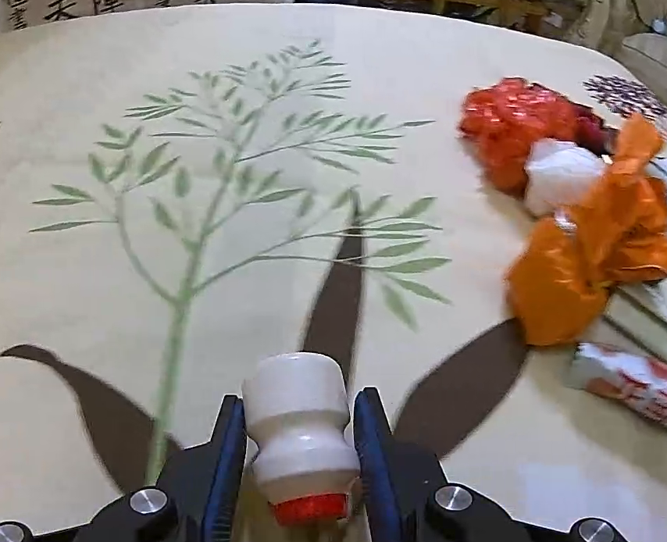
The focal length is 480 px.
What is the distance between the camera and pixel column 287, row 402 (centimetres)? 10.2 cm
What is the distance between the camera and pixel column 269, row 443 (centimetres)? 10.1 cm
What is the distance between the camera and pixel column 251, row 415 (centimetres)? 10.5 cm
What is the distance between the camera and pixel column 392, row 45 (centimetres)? 35.2 cm
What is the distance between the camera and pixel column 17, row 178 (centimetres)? 20.7 cm
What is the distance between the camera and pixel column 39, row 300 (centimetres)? 15.5 cm
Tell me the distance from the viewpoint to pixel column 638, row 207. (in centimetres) 15.1 cm
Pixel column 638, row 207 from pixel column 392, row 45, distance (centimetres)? 26.3 cm
